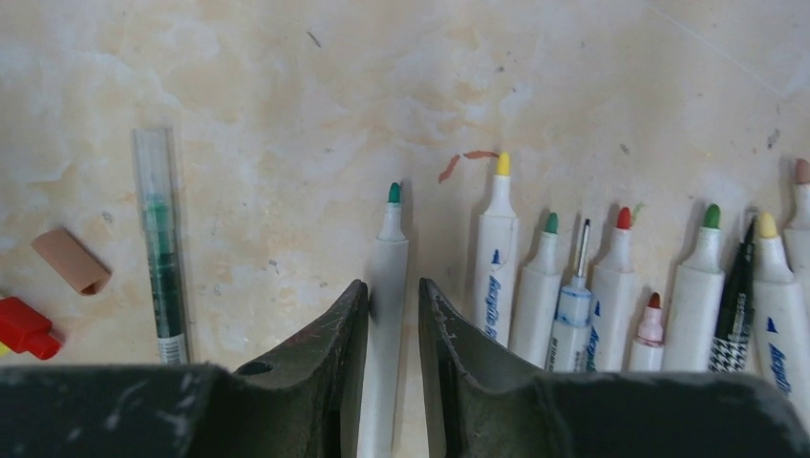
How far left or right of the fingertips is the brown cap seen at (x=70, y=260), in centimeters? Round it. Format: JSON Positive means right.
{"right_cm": -14}
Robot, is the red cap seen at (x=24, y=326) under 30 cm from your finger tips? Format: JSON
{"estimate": true}
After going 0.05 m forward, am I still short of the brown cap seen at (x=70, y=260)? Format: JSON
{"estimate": false}
